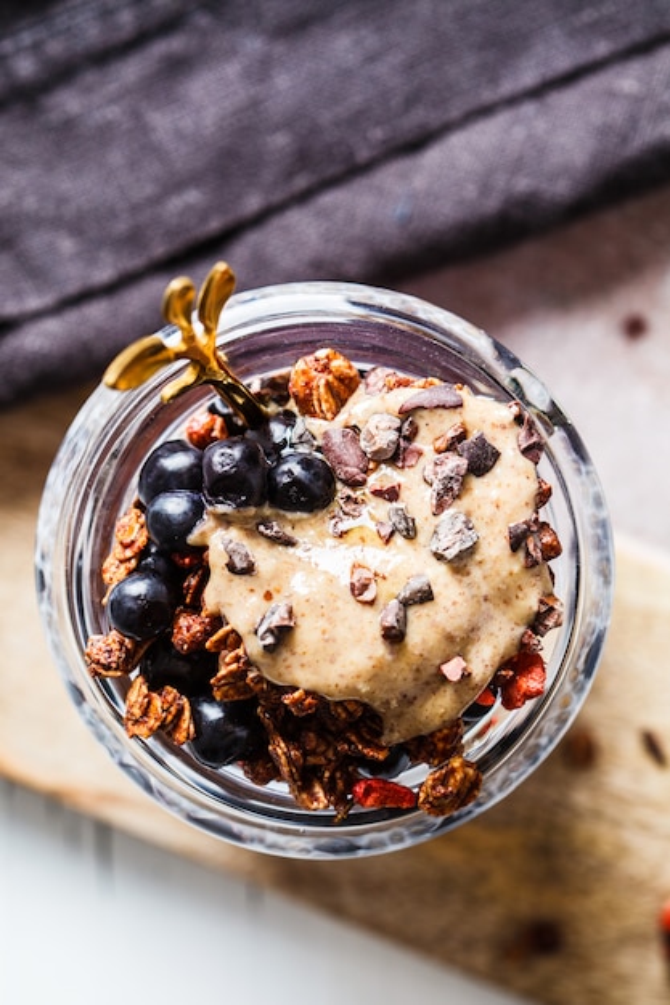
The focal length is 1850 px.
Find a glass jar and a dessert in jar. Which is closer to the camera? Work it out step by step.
Glass jar: pixel (273, 350), depth ≈ 32.1 cm
Dessert in jar: pixel (325, 573), depth ≈ 28.5 cm
Compare the depths: 28.5 < 32.1
Closer: dessert in jar
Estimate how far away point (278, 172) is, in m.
0.366
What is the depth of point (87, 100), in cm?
36.7
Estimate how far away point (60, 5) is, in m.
0.367
